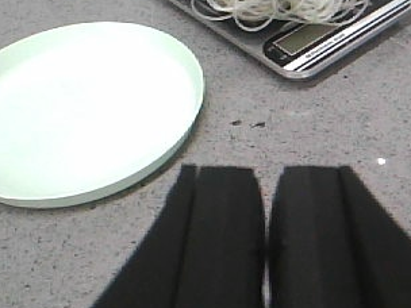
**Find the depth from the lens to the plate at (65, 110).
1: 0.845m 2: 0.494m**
2

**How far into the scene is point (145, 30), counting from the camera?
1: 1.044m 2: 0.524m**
2

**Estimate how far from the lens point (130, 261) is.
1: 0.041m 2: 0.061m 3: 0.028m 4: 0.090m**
4

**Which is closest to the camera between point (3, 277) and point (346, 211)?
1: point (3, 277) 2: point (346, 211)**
2

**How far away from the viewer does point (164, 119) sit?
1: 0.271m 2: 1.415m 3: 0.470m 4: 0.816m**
3

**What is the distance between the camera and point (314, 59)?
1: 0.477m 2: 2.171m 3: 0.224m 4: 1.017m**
1

